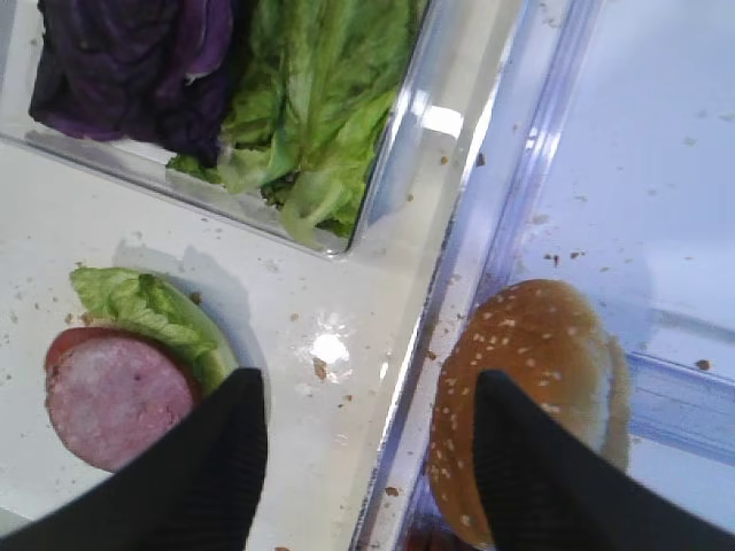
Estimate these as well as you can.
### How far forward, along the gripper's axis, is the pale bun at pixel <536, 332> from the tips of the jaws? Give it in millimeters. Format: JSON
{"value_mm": 60}

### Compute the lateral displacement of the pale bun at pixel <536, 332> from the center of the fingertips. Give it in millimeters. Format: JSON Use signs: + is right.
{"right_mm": 54}

